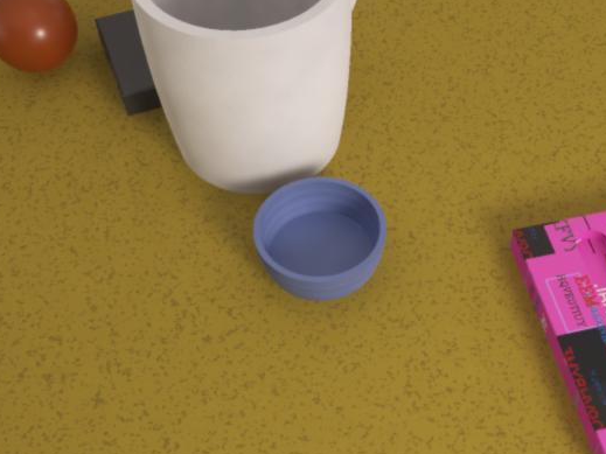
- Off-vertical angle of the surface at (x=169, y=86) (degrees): 3°
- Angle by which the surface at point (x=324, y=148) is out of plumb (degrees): 7°
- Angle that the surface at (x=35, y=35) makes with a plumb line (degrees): 29°
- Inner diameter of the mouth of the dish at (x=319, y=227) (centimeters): 5.1 cm
